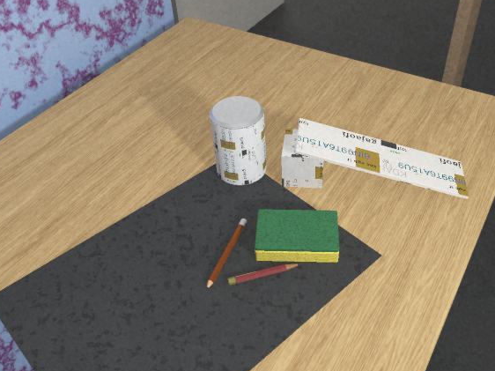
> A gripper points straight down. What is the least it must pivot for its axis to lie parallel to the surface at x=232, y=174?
0 deg.
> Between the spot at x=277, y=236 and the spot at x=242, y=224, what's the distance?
64mm.
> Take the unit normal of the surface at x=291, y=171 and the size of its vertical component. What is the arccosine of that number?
90 deg.
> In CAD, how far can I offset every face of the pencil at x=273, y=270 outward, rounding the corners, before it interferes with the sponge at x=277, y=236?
5mm.
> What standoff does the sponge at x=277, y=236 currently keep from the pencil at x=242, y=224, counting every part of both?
16mm.
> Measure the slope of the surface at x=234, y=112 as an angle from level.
0 deg.
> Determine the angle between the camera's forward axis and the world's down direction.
47 deg.
